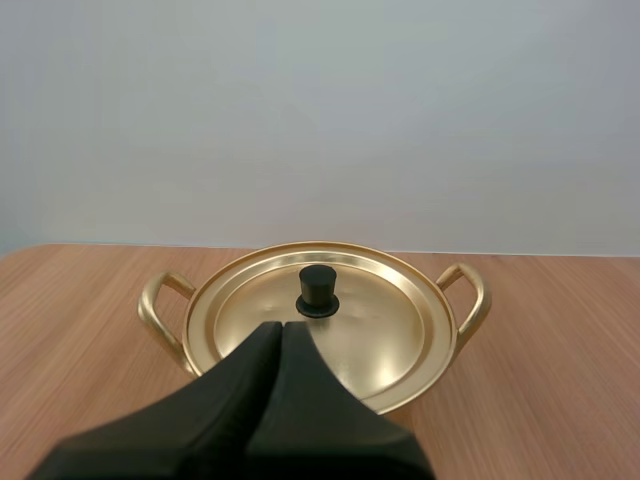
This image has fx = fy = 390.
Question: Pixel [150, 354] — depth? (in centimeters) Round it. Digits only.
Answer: 30

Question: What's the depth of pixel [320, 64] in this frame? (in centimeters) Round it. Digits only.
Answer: 35

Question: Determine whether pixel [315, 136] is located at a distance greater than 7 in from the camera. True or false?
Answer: true

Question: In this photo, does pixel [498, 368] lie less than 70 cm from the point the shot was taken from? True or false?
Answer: true

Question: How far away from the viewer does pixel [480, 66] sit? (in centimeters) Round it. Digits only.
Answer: 35

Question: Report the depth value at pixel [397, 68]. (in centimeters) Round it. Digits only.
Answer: 35

